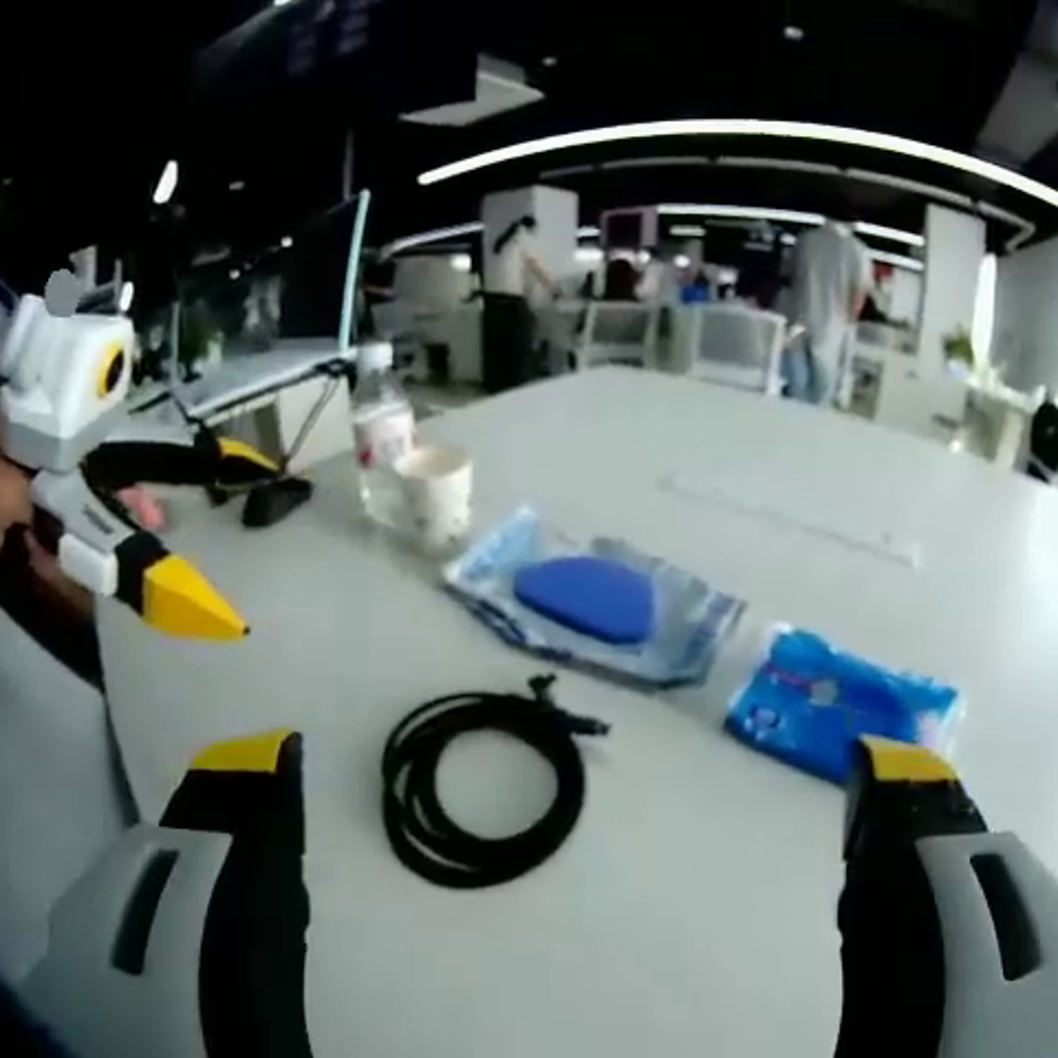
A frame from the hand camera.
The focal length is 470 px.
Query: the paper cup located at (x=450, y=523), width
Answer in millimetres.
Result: Just about 55mm.
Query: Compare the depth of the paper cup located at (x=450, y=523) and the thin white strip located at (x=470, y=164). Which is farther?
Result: The thin white strip.
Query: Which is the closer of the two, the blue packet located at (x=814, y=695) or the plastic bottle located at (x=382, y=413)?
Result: Should be the blue packet.
